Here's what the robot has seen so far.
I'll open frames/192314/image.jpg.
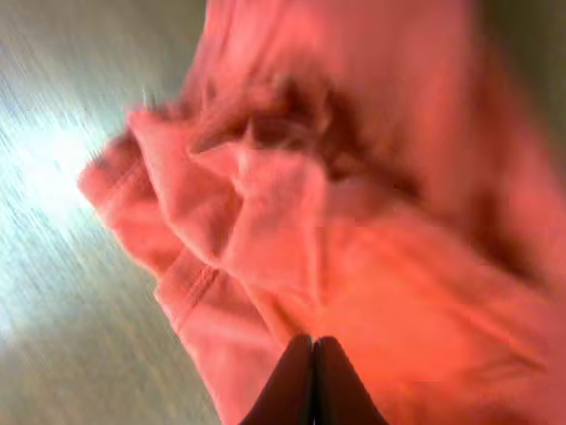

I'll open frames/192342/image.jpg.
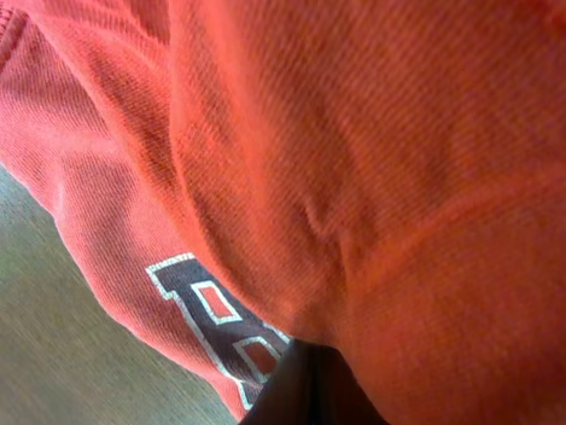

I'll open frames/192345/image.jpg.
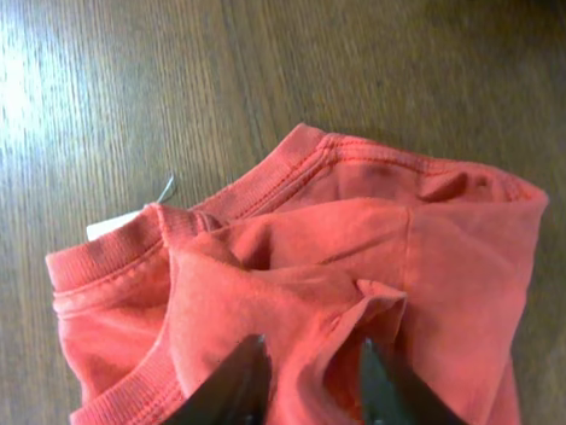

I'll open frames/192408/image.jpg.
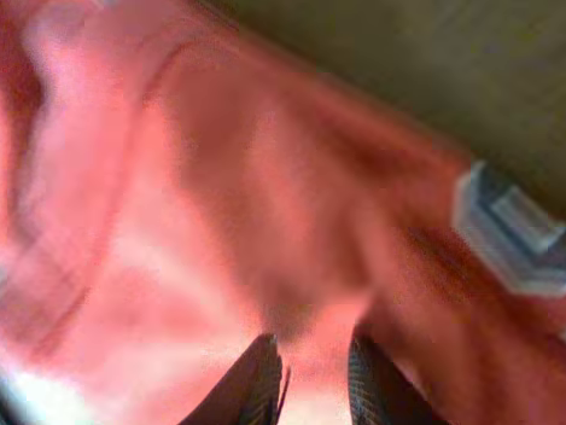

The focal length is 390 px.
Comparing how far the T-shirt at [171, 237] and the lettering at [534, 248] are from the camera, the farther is the T-shirt.
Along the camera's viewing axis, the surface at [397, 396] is 0.06 m out.
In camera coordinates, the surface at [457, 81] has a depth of 0.08 m.
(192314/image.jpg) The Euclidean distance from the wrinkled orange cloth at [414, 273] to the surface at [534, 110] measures 0.08 m.
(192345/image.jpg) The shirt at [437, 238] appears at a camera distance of 0.12 m.
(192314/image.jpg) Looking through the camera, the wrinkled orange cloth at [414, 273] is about 0.16 m away.
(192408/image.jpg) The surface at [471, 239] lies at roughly 0.08 m from the camera.
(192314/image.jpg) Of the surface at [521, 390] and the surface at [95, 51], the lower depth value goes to the surface at [521, 390].
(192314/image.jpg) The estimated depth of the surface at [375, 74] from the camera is 0.17 m.
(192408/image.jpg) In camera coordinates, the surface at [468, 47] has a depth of 0.08 m.
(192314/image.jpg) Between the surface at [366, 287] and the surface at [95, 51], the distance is 0.19 m.
